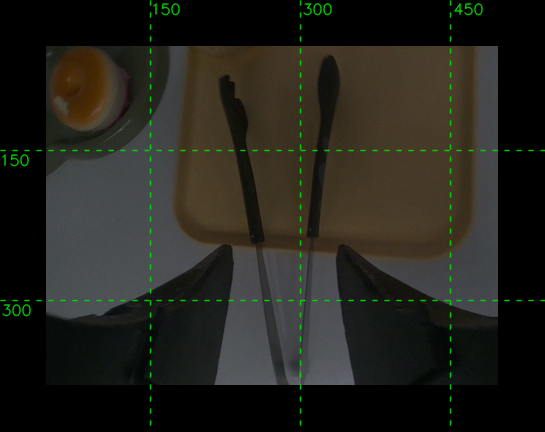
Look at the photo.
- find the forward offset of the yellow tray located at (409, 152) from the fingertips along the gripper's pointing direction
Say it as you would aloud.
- Nine centimetres.
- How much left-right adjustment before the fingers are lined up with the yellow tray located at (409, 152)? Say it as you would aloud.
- Right nine centimetres.
